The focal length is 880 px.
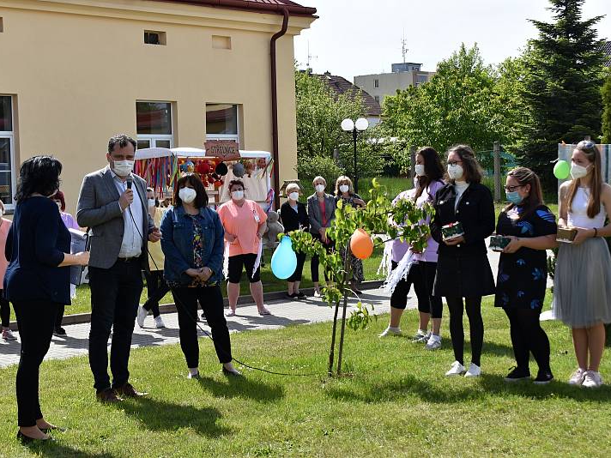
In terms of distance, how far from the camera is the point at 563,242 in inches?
284

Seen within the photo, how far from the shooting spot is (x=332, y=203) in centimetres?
1529

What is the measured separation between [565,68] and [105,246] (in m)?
33.6

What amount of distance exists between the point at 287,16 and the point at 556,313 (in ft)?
52.6

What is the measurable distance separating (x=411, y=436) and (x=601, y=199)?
2.63m

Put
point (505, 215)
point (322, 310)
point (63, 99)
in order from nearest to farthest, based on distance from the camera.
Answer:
point (505, 215) < point (322, 310) < point (63, 99)

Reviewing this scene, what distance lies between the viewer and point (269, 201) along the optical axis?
18728 mm

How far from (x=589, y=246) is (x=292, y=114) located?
16197 mm

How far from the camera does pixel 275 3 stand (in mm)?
22244

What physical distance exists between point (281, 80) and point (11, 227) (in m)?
16.8

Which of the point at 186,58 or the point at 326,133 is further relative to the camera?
the point at 326,133

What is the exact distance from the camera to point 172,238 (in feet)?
25.9

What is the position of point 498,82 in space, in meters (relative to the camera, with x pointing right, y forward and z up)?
(13.88, 63.84, 10.54)

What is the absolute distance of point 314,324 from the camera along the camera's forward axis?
38.6 feet

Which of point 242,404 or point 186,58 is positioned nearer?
point 242,404

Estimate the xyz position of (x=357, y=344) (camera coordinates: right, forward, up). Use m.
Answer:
(0.56, 9.60, -1.25)

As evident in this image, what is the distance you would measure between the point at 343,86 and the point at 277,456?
73.0m

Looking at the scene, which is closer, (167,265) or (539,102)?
(167,265)

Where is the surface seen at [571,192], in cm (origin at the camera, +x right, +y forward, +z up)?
(221, 737, 30)

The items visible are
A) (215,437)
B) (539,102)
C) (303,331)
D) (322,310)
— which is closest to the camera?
(215,437)

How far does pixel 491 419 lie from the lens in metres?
6.31

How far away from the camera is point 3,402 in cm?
750

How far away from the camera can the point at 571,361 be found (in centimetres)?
819
